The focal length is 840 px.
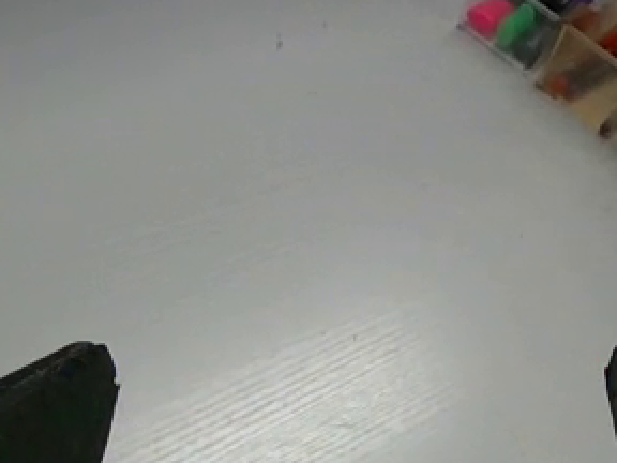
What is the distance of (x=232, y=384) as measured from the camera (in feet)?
1.475

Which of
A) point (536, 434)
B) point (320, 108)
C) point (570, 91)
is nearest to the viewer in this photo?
point (536, 434)

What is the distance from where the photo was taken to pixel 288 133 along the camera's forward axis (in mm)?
566

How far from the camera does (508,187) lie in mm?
575

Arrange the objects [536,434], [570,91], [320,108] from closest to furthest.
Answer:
[536,434]
[320,108]
[570,91]

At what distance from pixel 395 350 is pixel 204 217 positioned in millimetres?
139

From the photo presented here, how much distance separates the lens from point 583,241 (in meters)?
0.559

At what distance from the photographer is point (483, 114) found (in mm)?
614

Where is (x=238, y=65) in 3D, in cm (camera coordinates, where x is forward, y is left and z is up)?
(59.5, 4.7, 11.5)

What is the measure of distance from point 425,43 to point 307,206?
197mm

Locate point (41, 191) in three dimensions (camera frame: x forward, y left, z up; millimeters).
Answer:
(502, 153, 22)

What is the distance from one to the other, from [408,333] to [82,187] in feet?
0.687

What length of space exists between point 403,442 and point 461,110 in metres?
0.269

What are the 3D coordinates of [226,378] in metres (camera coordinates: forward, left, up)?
(0.451, 0.043, -0.079)

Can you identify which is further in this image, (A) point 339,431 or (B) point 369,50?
(B) point 369,50

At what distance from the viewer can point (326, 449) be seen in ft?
1.434

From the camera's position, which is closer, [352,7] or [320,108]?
[320,108]

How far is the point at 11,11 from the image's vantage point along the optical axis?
1.911 ft

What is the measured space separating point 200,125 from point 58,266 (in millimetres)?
137

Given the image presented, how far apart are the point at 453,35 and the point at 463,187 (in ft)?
0.517

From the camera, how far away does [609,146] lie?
2.042 feet

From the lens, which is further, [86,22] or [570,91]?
[570,91]

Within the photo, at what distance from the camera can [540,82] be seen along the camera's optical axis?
64.4 centimetres
